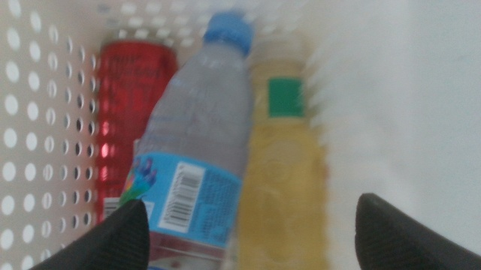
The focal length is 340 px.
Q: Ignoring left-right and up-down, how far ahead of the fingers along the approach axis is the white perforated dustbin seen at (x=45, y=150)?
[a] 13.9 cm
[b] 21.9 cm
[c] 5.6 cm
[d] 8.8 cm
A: d
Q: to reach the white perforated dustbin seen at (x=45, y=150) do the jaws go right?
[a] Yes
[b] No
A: b
